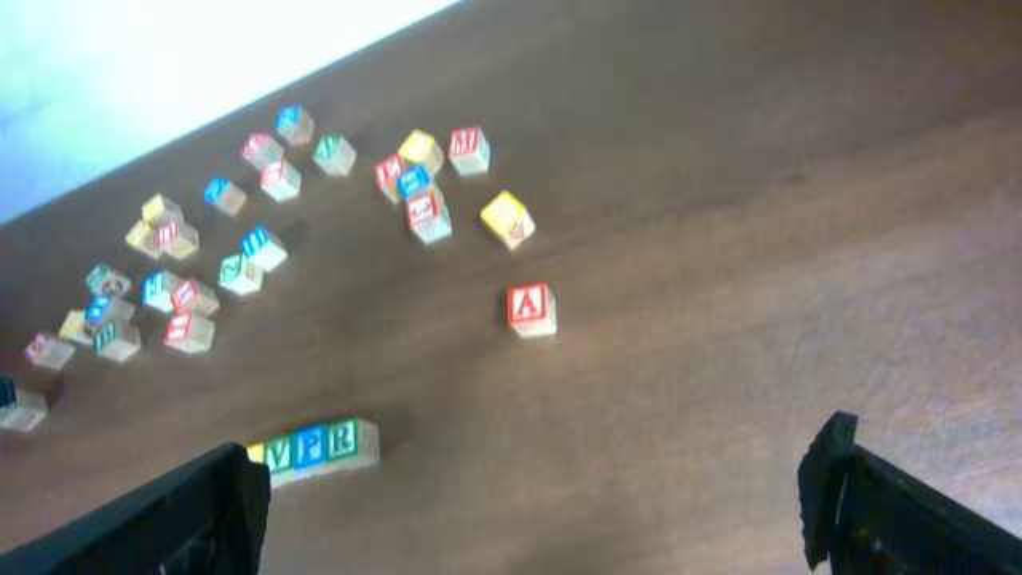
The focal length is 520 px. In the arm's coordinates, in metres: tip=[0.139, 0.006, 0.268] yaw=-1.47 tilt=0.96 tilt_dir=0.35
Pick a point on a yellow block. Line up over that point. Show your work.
Yellow block: at (502, 213)
Where the gripper would land: (656, 536)
Error right in the picture ≈ -0.094 m
Error up in the picture ≈ 0.251 m
Picture right, in the arm's axes = (cos(yaw), sin(yaw)) = (cos(-1.47), sin(-1.47)) = (0.101, -0.995)
Picture up, in the arm's axes = (-sin(yaw), cos(yaw)) = (0.995, 0.101)
Move = error right * picture right + error up * picture up = -0.094 * (0.101, -0.995) + 0.251 * (0.995, 0.101) = (0.240, 0.119) m
Target = tip + move = (0.139, 0.006) + (0.240, 0.119) = (0.379, 0.125) m
Distance to move = sqrt(0.240^2 + 0.119^2) = 0.268 m
Already lined up (within 0.02 m)? 0.268 >= 0.02, so no
